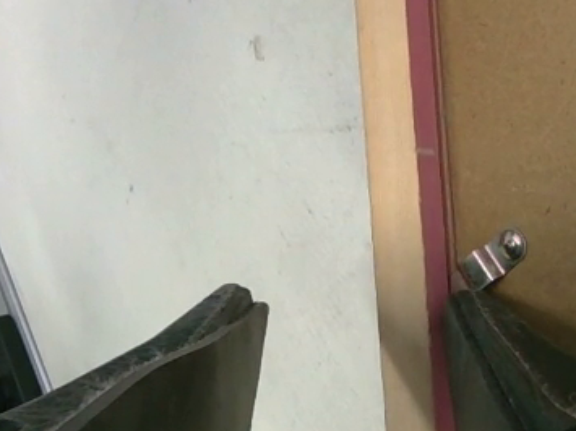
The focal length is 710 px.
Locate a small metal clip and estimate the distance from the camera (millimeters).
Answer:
(490, 256), 140 millimeters

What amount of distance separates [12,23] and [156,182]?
0.526 ft

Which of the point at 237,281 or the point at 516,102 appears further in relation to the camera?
the point at 237,281

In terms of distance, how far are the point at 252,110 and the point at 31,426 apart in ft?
0.492

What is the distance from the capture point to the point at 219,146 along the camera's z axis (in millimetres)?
233

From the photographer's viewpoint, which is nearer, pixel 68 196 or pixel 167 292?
pixel 167 292

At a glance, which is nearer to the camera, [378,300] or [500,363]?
[500,363]

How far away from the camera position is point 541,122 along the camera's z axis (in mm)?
130

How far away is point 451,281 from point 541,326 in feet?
0.070

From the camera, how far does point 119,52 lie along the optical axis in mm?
281

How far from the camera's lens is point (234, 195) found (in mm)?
229

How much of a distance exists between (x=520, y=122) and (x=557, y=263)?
0.028 m

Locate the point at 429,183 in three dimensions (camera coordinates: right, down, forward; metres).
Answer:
(0.030, -0.007, 0.146)

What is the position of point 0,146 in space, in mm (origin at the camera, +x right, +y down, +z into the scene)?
(-154, -37, 399)

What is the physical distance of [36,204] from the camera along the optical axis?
0.367 meters

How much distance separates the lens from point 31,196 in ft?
1.218

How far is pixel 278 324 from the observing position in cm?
21.7

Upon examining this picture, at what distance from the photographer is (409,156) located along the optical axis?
146 mm
